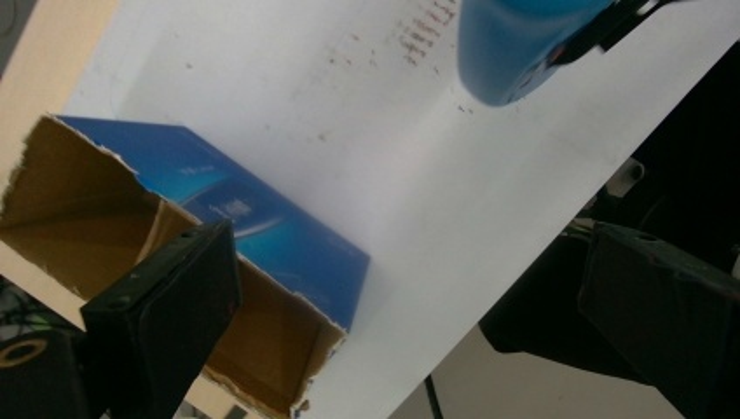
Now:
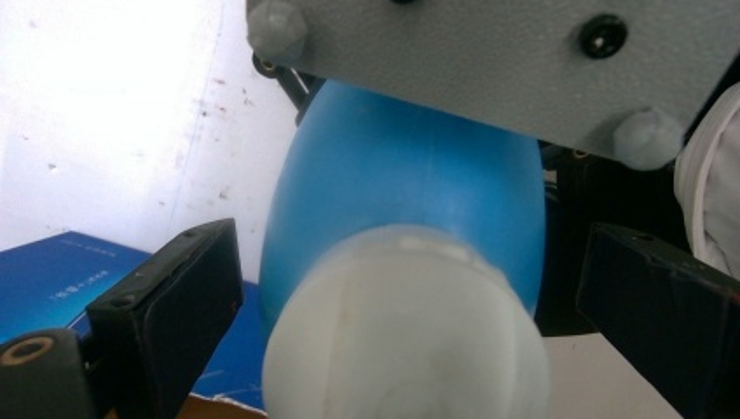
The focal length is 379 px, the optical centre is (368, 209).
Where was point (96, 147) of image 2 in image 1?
[231, 61]
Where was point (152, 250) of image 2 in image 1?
[245, 165]
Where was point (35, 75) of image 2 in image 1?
out of view
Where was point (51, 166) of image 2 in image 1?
[188, 66]
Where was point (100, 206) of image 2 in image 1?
[215, 113]
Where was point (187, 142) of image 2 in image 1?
[308, 81]
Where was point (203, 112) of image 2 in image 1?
[331, 59]
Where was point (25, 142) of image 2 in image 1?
[175, 39]
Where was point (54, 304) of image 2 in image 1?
[180, 177]
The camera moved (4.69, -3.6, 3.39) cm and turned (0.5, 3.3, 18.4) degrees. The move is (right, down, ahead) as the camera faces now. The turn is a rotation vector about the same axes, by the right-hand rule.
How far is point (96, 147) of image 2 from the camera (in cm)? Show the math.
Match in image 1: (231, 61)
Lens distortion: small
With the camera's turn undone = (231, 61) rotated by (-0.5, -3.3, -18.4) degrees = (166, 116)
Disparity in x = 166 - 96 = 70 px
Pixels from centre = 166 - 368 = -202 px
Depth = (focal length * move right - pixels from centre * move ahead) / disparity = (379 * 4.69 - (-202) * 3.39) / 70 = (1777.51 - (-684.78)) / 70 = 2462.29 / 70 = 35.2 cm
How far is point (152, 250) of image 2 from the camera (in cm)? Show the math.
Match in image 1: (245, 165)
Lens distortion: small
With the camera's turn undone = (245, 165) rotated by (-0.5, -3.3, -18.4) degrees = (214, 213)
Disparity in x = 214 - 152 = 62 px
Pixels from centre = 214 - 368 = -154 px
Depth = (focal length * move right - pixels from centre * move ahead) / disparity = (379 * 4.69 - (-154) * 3.39) / 62 = (1777.51 - (-522.06)) / 62 = 2299.57 / 62 = 37.1 cm
